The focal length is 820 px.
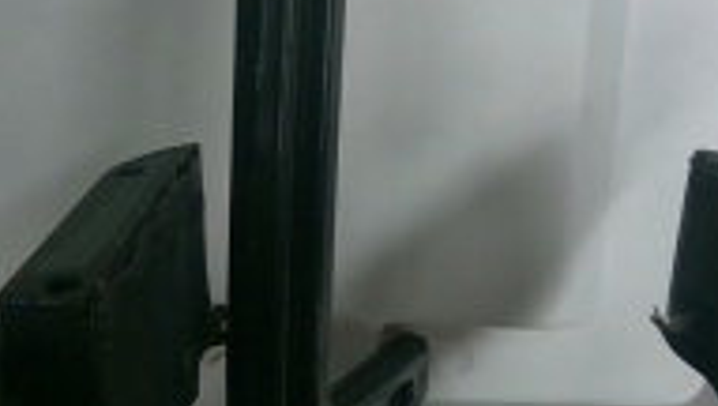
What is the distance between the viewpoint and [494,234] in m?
0.133

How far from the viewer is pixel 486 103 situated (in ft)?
0.423

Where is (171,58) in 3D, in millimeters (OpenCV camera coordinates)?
(-29, -22, 126)

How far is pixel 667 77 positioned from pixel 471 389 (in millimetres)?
61

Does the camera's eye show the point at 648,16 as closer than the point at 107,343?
No

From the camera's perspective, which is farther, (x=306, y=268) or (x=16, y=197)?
(x=16, y=197)

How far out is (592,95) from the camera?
13.0cm

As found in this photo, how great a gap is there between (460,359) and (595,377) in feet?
0.079

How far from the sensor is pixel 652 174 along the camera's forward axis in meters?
0.134

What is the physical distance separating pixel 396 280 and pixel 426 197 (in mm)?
14

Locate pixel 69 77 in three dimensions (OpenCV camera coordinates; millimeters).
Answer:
(-47, -20, 131)

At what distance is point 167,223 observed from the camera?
85 millimetres

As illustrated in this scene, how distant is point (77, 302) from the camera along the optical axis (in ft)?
0.223

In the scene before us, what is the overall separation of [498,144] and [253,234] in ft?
0.206

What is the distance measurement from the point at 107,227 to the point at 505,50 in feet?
0.238

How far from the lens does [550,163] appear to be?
0.132m

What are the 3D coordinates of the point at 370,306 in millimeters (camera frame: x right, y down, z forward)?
(2, 17, 134)

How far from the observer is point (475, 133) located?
0.130 meters

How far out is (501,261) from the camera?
134 millimetres

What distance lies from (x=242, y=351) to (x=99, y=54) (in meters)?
0.071

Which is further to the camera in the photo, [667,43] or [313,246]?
[667,43]
